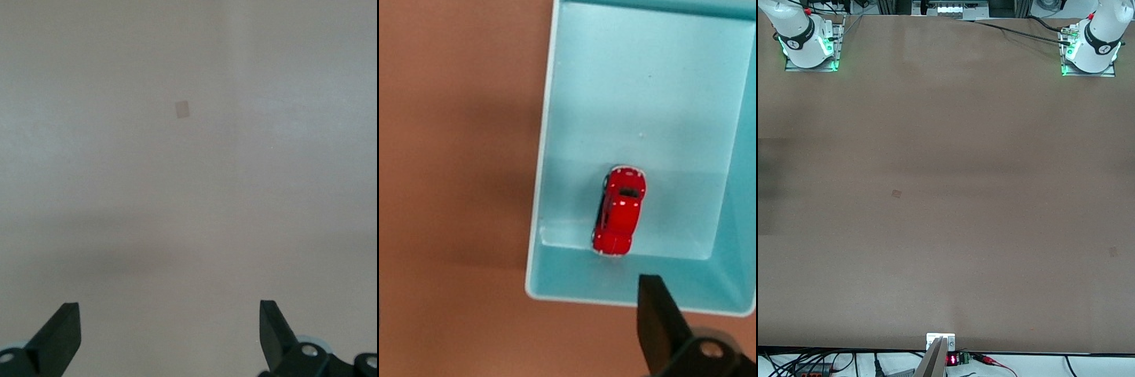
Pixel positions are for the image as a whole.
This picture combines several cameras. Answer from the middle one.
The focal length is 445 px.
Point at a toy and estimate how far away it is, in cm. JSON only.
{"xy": [618, 210], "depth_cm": 49.6}
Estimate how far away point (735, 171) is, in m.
0.513
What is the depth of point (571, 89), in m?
0.511
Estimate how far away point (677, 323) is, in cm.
11.6
